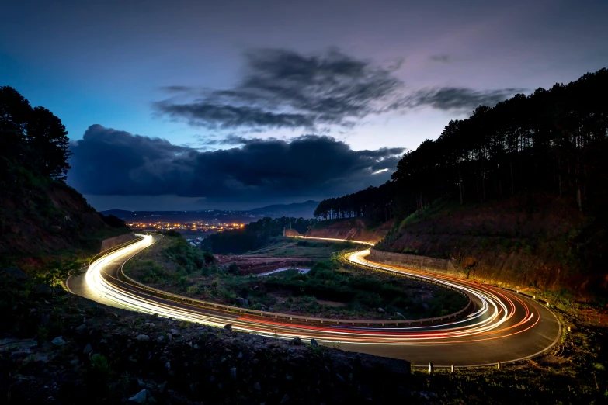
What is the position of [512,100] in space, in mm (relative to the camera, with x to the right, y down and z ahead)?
(36888, -18033, 50000)

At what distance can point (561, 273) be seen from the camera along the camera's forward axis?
31.6 metres

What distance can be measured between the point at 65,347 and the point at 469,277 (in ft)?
154

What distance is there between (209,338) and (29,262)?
2870cm

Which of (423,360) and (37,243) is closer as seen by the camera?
(423,360)

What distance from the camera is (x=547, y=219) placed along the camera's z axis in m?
38.0

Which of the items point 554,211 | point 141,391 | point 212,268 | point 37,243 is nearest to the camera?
point 141,391

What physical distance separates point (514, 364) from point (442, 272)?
33.1 metres

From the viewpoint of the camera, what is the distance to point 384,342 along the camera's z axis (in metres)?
18.5

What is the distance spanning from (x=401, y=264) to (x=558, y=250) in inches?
1016

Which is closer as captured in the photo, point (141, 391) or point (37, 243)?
point (141, 391)

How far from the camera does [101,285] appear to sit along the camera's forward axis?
2819 cm

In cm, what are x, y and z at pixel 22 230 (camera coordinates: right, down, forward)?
(-3124, 306, 3147)

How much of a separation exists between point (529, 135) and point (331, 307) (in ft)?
155

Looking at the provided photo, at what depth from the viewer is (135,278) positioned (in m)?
34.0

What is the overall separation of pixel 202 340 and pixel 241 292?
27.3 meters

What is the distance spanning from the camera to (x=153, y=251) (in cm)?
5231

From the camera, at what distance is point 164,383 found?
8695 mm

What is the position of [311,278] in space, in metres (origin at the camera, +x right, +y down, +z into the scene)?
(1.31, 12.76, 47.72)

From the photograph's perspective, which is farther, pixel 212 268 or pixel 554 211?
pixel 212 268

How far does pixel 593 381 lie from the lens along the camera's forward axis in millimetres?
12859

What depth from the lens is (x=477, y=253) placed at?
42.8 metres

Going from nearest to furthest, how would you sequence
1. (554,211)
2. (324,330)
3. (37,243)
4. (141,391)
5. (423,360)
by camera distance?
(141,391)
(423,360)
(324,330)
(37,243)
(554,211)
